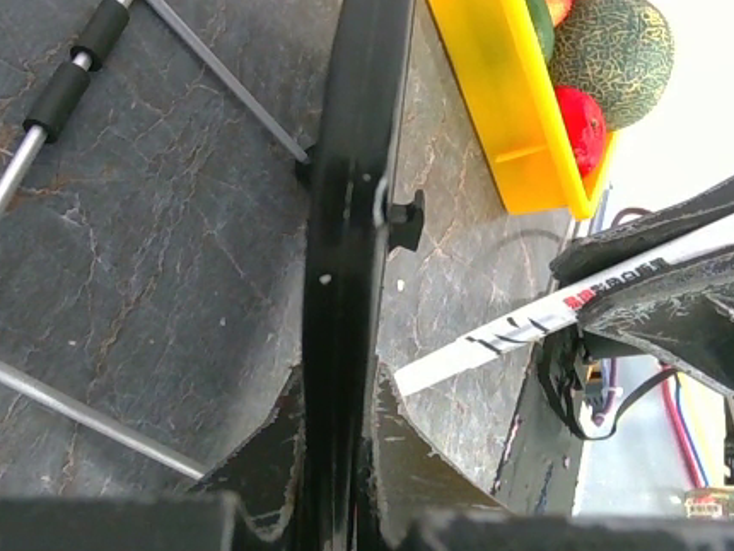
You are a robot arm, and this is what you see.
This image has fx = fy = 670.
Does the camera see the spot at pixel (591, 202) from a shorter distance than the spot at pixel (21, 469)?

No.

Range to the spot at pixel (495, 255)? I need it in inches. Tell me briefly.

19.2 inches from the camera.

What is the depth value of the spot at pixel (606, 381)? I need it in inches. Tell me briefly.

Approximately 25.4 inches.

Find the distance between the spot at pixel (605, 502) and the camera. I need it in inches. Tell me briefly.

The depth is 23.8 inches.

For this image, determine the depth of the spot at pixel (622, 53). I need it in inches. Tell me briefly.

Looks like 20.7 inches.

